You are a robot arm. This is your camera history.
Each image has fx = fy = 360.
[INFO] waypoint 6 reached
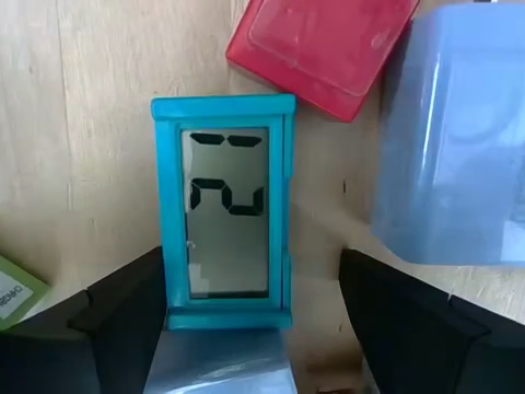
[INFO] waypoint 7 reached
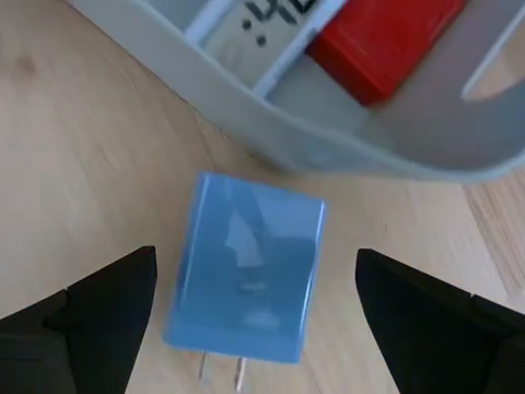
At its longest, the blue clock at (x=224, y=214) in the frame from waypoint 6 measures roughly fifty-nine millimetres.
